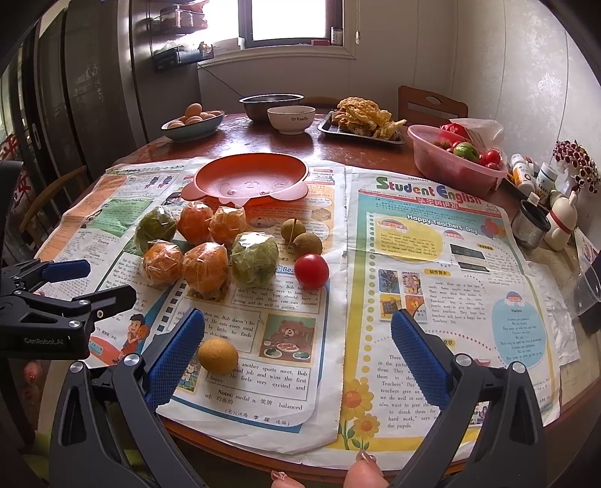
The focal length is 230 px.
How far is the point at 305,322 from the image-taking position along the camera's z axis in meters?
0.169

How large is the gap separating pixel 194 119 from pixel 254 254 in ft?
1.670

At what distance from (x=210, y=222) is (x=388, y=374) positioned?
204mm

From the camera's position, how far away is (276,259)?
0.590 feet

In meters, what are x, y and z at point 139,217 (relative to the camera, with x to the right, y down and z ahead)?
(-0.227, -0.044, 0.272)

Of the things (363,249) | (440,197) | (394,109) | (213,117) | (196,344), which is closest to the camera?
(196,344)

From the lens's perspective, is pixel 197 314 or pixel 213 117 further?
pixel 213 117

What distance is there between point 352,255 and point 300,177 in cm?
13.8

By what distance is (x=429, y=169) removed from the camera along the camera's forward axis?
0.328 metres

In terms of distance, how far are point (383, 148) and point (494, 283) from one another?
1.210 ft

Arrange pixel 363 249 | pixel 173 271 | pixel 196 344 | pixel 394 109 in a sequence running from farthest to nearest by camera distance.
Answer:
pixel 394 109
pixel 363 249
pixel 173 271
pixel 196 344

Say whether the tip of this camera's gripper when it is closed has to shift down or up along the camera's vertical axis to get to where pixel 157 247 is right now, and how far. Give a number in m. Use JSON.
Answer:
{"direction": "up", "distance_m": 0.037}

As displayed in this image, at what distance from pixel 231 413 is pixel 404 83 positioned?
1518 millimetres

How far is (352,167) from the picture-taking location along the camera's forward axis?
0.357m

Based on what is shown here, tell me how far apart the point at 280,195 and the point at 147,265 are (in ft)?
0.509

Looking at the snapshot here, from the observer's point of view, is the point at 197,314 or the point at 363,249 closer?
the point at 197,314

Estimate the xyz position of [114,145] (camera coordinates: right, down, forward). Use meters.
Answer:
(-0.814, -0.456, 0.704)

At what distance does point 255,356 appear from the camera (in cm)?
15.0

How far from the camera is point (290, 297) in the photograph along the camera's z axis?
0.614 ft

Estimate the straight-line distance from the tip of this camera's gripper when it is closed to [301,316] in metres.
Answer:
0.046

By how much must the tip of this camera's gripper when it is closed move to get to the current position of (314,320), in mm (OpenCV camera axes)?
(12, 19, 40)

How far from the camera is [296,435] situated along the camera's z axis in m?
0.109

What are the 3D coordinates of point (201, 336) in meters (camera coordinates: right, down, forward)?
(-0.049, 0.045, 0.104)

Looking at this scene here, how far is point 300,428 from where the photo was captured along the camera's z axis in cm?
11.3

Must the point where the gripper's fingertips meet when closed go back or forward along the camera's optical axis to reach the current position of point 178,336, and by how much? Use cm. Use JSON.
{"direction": "back", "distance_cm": 4.7}

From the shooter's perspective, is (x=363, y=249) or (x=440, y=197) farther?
(x=440, y=197)

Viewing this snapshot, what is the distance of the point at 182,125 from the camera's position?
455 mm
